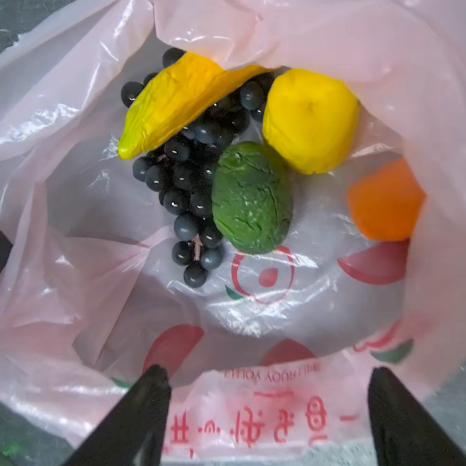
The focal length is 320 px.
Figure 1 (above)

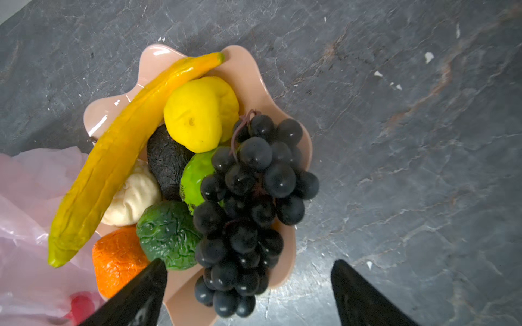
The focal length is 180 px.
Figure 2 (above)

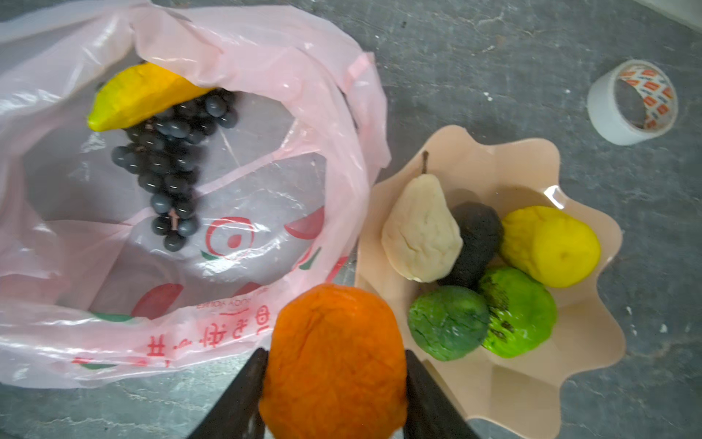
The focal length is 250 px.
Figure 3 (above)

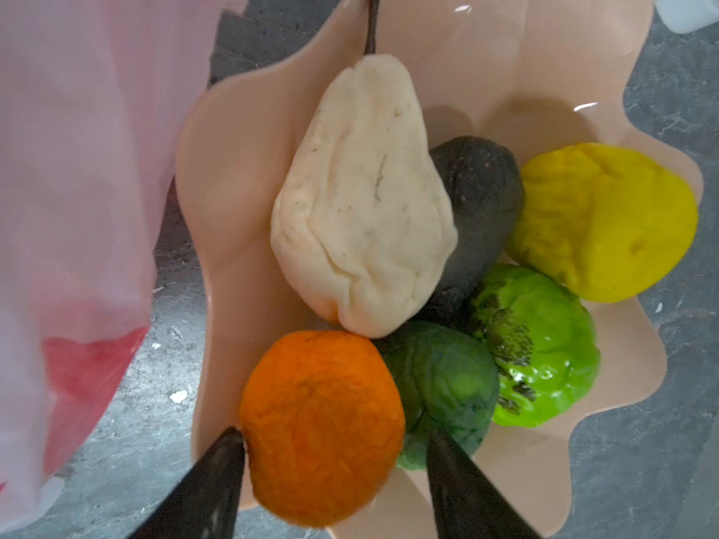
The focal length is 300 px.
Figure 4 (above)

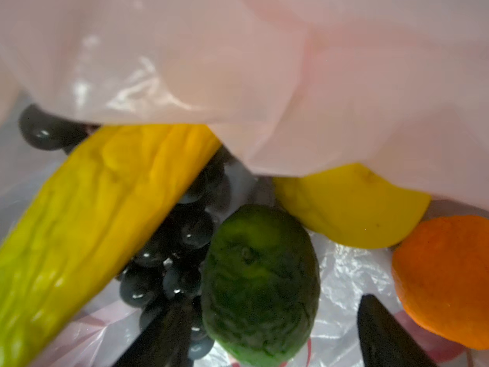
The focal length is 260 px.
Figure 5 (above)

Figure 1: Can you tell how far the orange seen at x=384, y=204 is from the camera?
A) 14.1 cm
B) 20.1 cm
B) 20.1 cm
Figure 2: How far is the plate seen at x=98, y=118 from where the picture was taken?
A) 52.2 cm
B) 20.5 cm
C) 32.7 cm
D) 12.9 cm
B) 20.5 cm
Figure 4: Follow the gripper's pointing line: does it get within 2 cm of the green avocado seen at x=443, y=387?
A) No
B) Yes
A) No
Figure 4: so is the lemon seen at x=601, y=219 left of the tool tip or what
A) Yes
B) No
B) No
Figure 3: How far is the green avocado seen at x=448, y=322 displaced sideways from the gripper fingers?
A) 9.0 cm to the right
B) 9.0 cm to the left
A) 9.0 cm to the right
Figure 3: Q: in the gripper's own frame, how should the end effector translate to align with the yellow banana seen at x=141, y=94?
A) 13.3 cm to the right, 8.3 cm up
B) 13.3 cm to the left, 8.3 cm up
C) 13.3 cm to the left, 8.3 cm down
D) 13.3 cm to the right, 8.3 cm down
B) 13.3 cm to the left, 8.3 cm up
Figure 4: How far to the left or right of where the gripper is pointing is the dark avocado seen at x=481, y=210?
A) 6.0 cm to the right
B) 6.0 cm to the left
A) 6.0 cm to the right
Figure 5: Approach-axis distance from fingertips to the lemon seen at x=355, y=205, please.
1.4 cm
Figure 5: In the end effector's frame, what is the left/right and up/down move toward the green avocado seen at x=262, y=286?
0.4 cm to the left, 0.5 cm up
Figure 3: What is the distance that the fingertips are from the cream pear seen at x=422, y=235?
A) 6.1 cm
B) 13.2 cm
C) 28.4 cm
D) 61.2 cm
B) 13.2 cm
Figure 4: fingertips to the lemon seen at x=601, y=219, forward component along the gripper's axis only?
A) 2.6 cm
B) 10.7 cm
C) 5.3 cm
C) 5.3 cm
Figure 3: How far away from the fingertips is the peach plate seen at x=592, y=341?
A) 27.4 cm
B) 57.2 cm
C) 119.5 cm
A) 27.4 cm
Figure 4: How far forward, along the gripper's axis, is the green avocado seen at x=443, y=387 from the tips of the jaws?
1.4 cm
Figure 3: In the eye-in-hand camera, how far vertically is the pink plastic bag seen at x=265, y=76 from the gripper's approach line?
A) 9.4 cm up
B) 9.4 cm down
A) 9.4 cm up
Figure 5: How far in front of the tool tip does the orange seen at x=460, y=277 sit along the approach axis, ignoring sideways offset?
1.7 cm
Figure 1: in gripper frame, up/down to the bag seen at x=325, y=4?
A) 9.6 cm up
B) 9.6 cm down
A) 9.6 cm up
